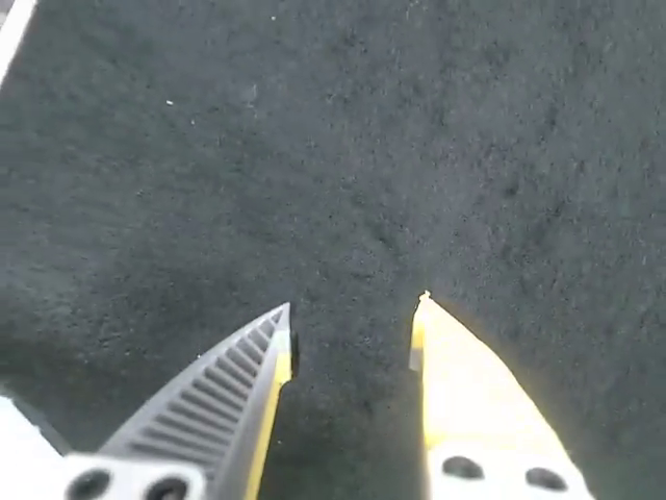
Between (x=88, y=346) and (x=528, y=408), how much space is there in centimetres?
14.2

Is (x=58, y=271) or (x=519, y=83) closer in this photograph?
(x=58, y=271)

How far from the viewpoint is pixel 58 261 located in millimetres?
158

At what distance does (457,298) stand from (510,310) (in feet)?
0.097

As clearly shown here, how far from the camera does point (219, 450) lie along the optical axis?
7.9cm

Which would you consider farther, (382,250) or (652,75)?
(652,75)

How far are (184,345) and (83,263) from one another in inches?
1.78

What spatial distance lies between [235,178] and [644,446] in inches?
10.52

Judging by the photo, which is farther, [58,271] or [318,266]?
[318,266]

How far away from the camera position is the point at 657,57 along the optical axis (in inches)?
8.54

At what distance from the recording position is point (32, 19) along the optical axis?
0.471ft

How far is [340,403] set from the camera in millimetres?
199

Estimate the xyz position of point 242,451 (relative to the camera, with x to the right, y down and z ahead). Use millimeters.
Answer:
(-14, 36, 84)

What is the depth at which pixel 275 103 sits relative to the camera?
169 millimetres

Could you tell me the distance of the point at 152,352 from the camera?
0.564 feet

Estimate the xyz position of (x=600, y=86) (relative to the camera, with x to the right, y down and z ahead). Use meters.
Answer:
(0.124, -0.070, 0.210)

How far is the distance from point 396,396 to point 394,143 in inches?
4.26

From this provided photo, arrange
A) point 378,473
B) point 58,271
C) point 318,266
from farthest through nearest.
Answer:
1. point 378,473
2. point 318,266
3. point 58,271

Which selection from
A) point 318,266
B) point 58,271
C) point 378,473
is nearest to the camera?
point 58,271

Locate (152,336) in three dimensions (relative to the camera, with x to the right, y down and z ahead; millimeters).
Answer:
(-61, 33, 171)

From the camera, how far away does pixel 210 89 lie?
0.162 meters

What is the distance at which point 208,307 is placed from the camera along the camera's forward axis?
0.175m
